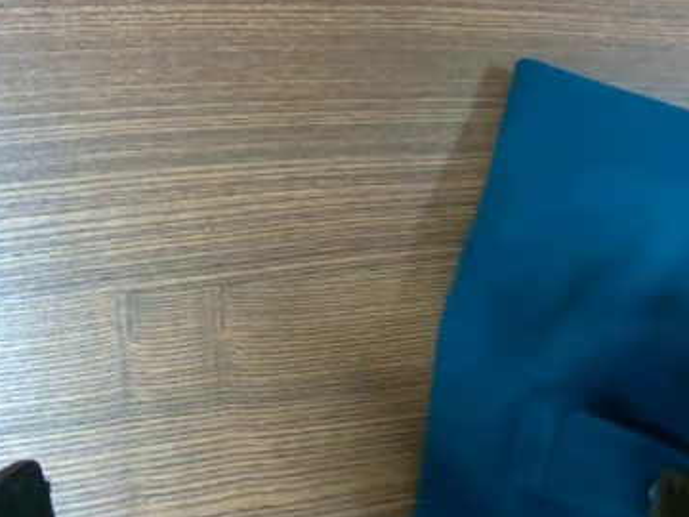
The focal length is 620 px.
Question: I'd like the distance from the camera to the spot at pixel (48, 411). A rough figure will do. Tell me briefly.
Answer: 0.24 m from the camera.

Question: distance between the spot at pixel (176, 134) and the spot at pixel (84, 42)? A rough figure will do. Tell me briefly.
Answer: Somewhere around 0.05 m.

Question: Guess how far the spot at pixel (20, 304) is from the lens. A rough figure will do. Answer in a sentence.
Answer: The spot at pixel (20, 304) sits about 0.24 m away.

Question: Let me know the depth of the spot at pixel (466, 386). A rough figure will do. Tell me briefly.
Answer: 0.26 m from the camera.

Question: depth from camera for the spot at pixel (409, 466)
A rough figure will do. Answer in a sentence.
Answer: It's roughly 0.27 m from the lens.

Question: Are the camera and the spot at pixel (84, 42) separated by more than 0.5 m? Reply YES or NO.
Answer: NO

Question: 0.55 m — is the spot at pixel (466, 184) closer than that to the camera? Reply YES or NO.
Answer: YES

